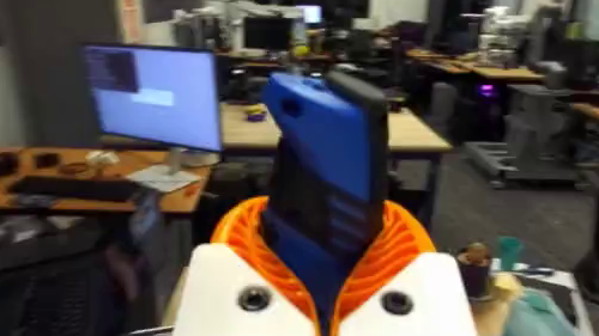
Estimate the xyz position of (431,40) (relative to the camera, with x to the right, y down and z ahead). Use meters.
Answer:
(1.939, -1.877, 6.413)

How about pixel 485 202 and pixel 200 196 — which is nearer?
pixel 200 196

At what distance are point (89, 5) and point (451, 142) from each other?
378.3 cm

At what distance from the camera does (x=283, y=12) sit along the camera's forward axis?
5.597 m

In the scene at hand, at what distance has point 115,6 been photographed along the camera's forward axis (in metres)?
2.787

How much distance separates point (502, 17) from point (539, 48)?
2.075ft

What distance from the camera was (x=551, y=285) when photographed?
103.1 centimetres

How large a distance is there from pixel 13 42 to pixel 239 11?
308.5 cm

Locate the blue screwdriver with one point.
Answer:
(324, 160)

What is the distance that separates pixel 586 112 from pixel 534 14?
1602 millimetres

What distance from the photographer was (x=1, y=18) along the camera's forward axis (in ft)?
9.298

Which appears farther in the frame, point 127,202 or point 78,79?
point 78,79

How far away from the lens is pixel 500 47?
504.8cm

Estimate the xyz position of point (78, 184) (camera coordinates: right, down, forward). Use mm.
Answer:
(-805, 62, 1616)

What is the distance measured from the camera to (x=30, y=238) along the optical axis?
2613 millimetres

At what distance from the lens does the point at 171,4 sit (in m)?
5.217

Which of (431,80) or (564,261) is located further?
(431,80)

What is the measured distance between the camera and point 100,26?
2.830 m
